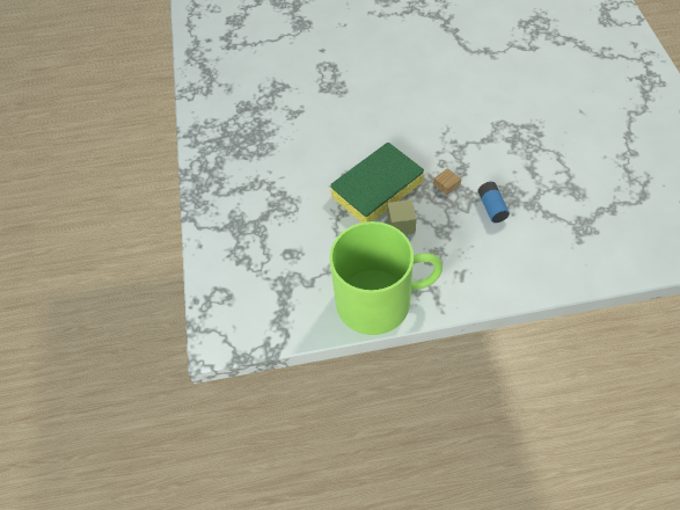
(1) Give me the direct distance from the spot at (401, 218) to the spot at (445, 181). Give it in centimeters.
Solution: 9.7
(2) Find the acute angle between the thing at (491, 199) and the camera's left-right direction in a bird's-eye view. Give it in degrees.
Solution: 76
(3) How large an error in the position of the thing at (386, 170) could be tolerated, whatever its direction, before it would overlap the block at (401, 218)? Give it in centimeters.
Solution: 0.7
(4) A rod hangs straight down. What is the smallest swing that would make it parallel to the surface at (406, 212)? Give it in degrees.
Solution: 90
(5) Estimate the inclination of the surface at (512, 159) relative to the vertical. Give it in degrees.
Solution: 90
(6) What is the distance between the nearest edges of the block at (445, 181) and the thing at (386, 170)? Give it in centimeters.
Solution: 1.5
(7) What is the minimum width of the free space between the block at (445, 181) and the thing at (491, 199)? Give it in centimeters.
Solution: 2.8
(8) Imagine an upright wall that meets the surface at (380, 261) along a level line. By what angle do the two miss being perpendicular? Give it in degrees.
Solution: 90
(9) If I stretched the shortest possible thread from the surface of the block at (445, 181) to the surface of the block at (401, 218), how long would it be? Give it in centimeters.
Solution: 5.7
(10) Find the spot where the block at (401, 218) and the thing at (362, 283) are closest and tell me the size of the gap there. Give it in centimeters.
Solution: 5.3
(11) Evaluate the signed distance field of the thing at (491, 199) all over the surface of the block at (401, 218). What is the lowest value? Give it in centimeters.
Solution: 9.4
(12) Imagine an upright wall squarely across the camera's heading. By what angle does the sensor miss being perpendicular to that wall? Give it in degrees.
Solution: 33
